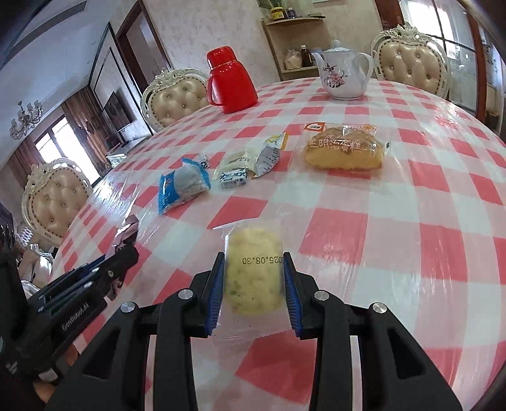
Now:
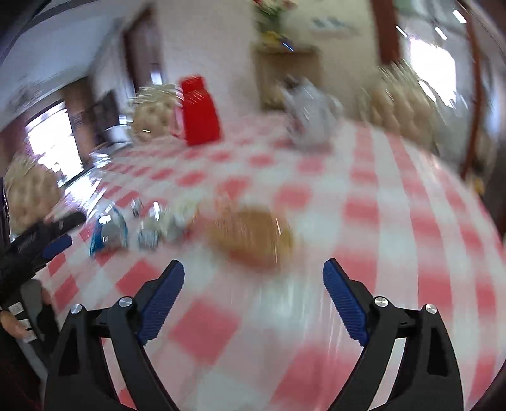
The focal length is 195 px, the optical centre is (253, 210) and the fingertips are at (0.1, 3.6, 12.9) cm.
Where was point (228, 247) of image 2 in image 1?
[326, 167]
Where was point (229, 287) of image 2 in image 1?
[342, 194]
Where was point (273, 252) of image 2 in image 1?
[376, 157]
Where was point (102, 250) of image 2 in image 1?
[175, 204]
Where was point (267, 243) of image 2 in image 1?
[372, 150]
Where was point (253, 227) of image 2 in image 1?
[355, 139]
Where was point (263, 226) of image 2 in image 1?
[363, 137]
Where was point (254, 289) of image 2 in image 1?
[366, 191]
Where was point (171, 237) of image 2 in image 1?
[261, 170]
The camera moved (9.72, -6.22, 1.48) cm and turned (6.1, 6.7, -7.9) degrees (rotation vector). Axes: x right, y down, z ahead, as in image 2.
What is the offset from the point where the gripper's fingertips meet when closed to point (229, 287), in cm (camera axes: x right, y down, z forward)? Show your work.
In image 1: (342, 194)
Lens distortion: too large to triangulate
Depth: about 18.7 cm
Right of the camera: about -2.5 cm
Down from the camera: about 7.9 cm
From the fingertips = (right, down, depth) - fingertips = (-2.5, 7.9, 18.7) - (0.1, 3.6, 12.9) = (-2.6, 4.3, 5.8) cm
Between the fingers? no
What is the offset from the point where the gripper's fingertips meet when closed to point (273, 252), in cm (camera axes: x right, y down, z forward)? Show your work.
In image 1: (376, 157)
Lens distortion: too large to triangulate
Depth: about 18.1 cm
Right of the camera = (x - centre x) * depth / focal length = (273 - 253) * 18.1 / 195 = 1.9 cm
Down from the camera = (y - centre y) * depth / focal length = (252 - 210) * 18.1 / 195 = 3.9 cm
From the fingertips = (right, down, depth) - fingertips = (1.9, 3.9, 18.1) - (0.1, 3.6, 12.9) = (1.8, 0.3, 5.2) cm
Between the fingers? no
